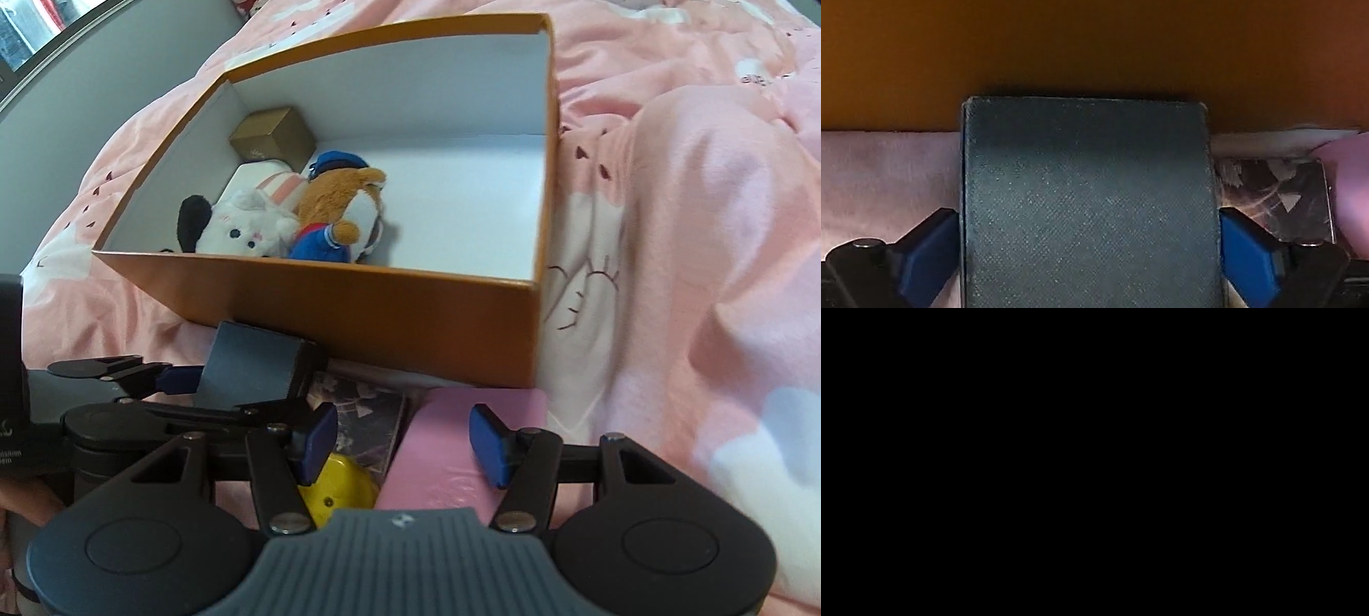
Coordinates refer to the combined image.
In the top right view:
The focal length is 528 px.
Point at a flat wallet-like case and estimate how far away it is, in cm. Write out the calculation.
Position in the image: (1085, 222)
Edges: (961, 229), (1219, 224)
Size in the image = √((1219 − 961)² + (229 − 224)²) = 258 px
Actual size ≈ 6.5 cm
Depth = focal length × actual size ÷ size in the image = 528 × 6.5 ÷ 258 = 13.3 cm
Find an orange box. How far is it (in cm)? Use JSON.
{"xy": [1018, 3], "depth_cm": 10.3}
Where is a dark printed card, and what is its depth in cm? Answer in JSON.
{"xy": [1281, 196], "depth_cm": 17.8}
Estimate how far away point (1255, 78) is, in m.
0.144
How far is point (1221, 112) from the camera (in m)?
0.162
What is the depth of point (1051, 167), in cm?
12.9
